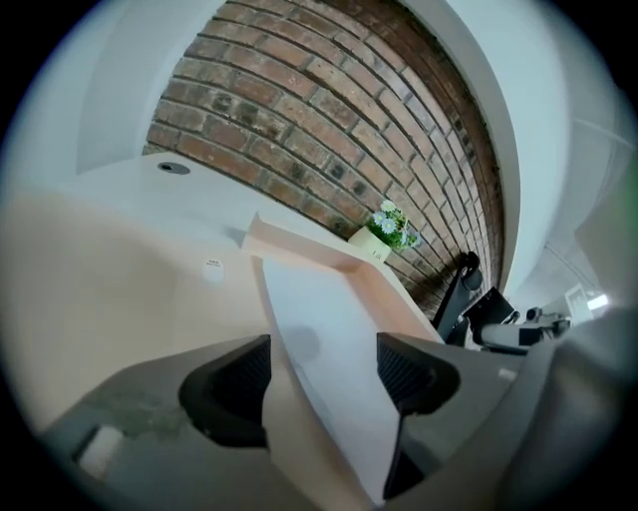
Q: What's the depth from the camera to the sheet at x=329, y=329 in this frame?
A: 15.8cm
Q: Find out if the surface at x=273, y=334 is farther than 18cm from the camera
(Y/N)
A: N
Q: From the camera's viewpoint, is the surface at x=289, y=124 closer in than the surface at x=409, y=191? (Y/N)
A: Y
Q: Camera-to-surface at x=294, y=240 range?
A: 17.1cm
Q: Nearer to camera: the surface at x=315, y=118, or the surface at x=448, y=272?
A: the surface at x=315, y=118
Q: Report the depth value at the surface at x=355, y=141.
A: 31.0cm
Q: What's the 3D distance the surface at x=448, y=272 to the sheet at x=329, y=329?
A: 93.0cm
